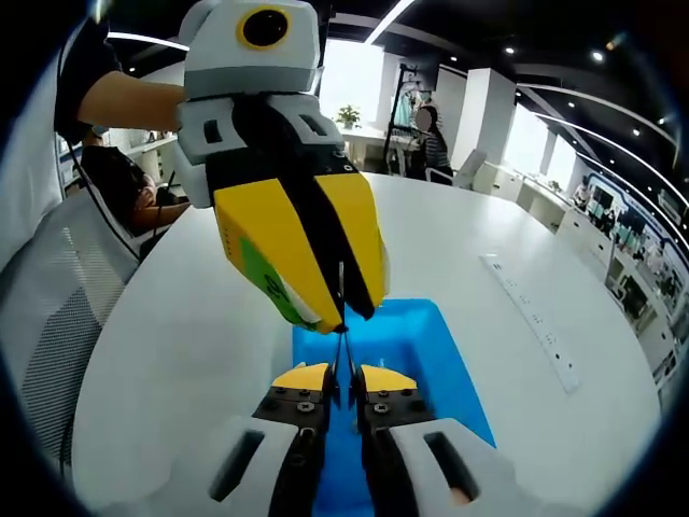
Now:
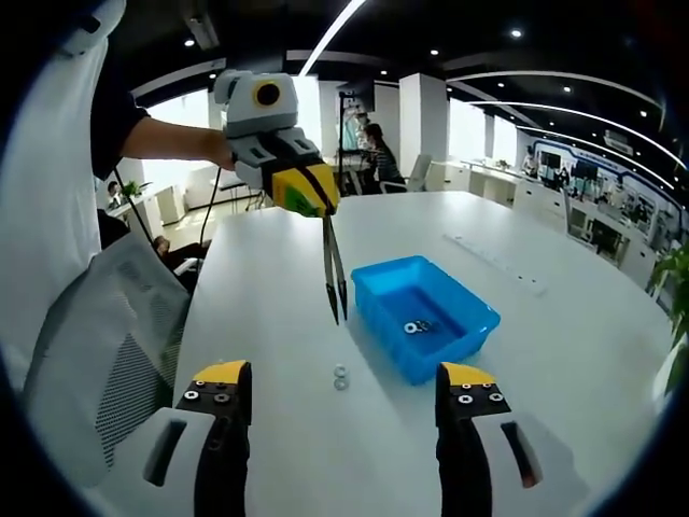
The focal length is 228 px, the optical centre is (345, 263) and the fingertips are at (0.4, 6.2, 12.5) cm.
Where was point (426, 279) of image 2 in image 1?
[425, 337]
